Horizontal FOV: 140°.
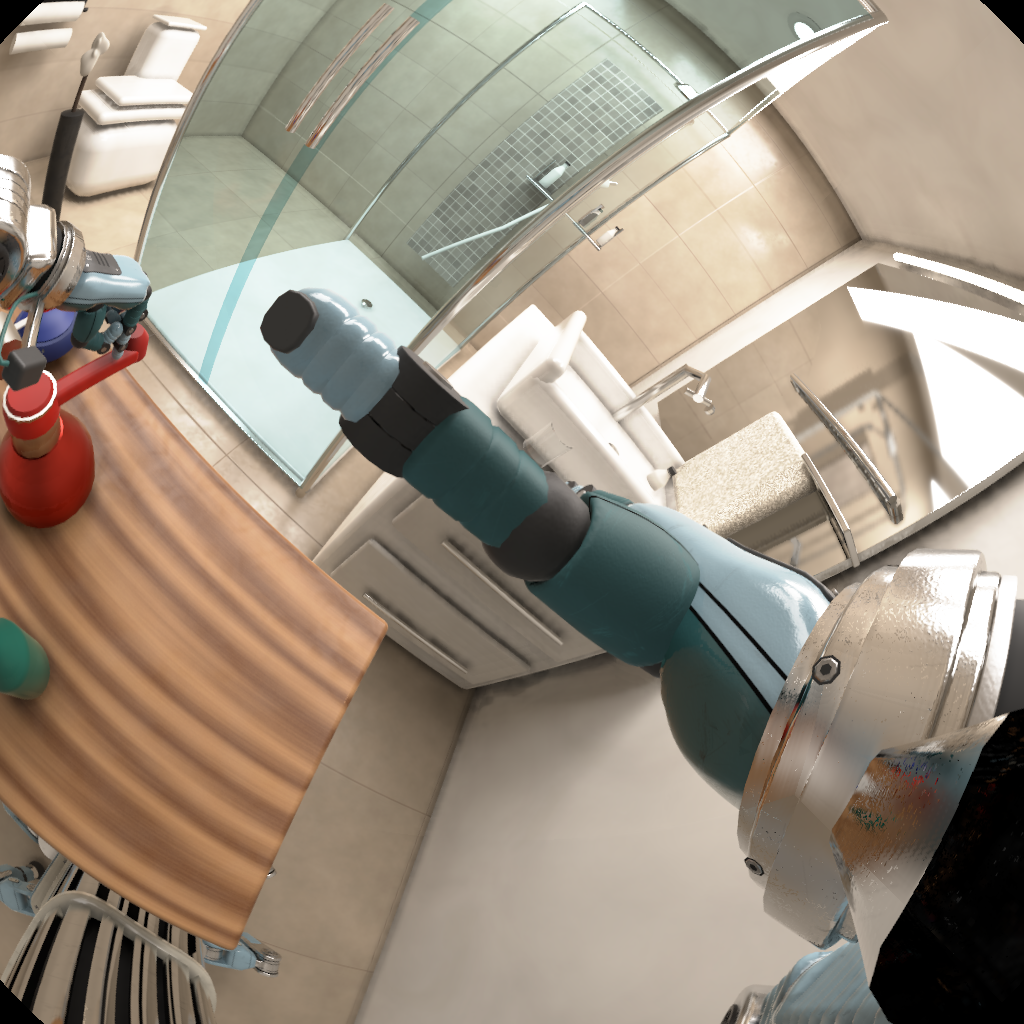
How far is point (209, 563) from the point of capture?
1.185 feet

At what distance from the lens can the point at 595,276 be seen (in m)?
2.212

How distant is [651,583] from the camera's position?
66mm

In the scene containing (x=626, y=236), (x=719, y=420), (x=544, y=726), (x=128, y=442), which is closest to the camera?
(x=128, y=442)

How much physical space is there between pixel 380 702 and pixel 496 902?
0.708 meters

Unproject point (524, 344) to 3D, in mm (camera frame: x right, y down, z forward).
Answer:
(35, -468, 1104)

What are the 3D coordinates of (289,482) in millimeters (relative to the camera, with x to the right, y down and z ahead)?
(-767, -102, 1301)

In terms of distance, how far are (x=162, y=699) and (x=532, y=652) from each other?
0.989 metres

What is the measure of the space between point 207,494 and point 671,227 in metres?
2.553

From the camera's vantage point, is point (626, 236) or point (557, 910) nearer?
point (557, 910)

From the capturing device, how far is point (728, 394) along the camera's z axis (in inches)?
59.82

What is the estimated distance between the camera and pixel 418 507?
0.864 meters

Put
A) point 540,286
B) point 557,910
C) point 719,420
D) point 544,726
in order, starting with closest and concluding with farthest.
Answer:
point 557,910
point 544,726
point 719,420
point 540,286

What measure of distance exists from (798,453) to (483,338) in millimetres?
2217

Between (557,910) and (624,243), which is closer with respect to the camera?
(557,910)

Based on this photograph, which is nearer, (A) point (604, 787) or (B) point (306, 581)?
(B) point (306, 581)

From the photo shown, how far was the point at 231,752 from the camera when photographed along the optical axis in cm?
29.1

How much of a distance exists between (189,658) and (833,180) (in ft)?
10.243

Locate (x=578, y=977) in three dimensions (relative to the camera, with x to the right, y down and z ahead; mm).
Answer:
(129, 900, 435)

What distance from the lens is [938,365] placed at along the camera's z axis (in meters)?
0.691

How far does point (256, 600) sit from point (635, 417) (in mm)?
1141

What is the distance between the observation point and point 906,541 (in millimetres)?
622

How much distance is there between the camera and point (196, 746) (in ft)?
0.880
